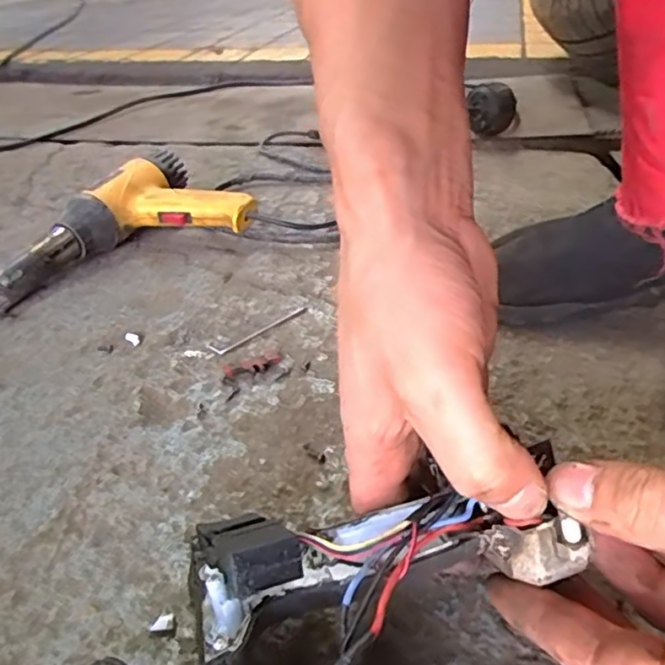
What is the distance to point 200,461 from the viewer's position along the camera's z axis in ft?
1.110

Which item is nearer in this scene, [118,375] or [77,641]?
[77,641]

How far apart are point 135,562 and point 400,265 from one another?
19.4cm

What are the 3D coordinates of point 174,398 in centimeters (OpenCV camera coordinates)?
(-10.6, 4.4, 38.8)

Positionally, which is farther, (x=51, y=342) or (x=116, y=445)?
(x=51, y=342)

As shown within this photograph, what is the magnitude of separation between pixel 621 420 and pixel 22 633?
1.101 feet

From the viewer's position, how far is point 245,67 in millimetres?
1342

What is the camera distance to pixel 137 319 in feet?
1.546

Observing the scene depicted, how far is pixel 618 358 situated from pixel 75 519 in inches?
14.02

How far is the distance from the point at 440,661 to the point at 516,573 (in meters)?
0.055

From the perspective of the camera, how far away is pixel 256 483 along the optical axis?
0.322m

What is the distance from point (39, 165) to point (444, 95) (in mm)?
797

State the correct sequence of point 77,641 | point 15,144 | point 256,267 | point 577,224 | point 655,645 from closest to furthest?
1. point 655,645
2. point 77,641
3. point 577,224
4. point 256,267
5. point 15,144

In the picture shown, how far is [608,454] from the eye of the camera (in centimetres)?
33.6

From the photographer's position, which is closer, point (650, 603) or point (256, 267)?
point (650, 603)

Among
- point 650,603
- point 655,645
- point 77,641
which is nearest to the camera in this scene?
point 655,645

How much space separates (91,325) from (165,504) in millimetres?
212

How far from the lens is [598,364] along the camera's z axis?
0.402 m

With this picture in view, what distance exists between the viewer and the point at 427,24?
0.268m

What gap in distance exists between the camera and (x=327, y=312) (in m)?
0.478

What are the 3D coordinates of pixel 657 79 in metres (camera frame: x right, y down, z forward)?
(0.148, -0.115, 0.278)

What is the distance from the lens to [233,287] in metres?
0.513

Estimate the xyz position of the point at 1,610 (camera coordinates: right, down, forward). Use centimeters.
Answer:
(-15.1, 12.7, 26.0)
